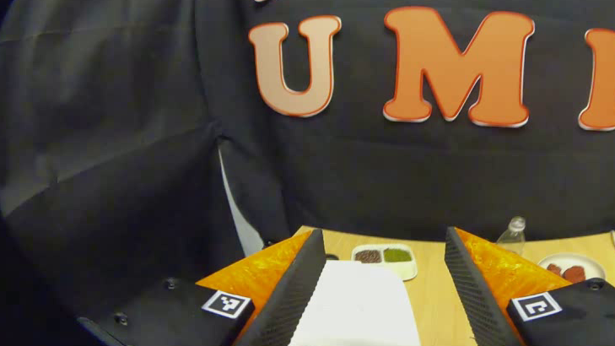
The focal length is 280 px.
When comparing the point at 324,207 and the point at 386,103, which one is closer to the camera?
the point at 386,103

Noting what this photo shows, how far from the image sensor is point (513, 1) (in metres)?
0.350

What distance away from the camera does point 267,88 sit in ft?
2.808

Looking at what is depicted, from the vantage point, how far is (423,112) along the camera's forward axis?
0.603m

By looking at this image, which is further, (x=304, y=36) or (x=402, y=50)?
(x=304, y=36)

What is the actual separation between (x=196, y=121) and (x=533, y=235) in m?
1.187

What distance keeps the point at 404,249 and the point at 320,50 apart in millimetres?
682

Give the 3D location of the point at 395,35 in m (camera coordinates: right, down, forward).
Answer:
(0.202, -0.381, 0.554)

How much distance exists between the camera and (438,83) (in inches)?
21.53

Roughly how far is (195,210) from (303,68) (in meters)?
0.697

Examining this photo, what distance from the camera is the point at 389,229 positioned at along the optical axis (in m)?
0.840

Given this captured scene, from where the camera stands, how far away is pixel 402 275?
601 millimetres

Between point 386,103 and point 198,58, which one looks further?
point 198,58

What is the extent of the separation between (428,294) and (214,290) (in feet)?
1.954

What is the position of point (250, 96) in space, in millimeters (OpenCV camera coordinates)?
(-222, -308, 958)

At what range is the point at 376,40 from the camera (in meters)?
0.586

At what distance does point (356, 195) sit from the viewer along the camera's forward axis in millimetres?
848
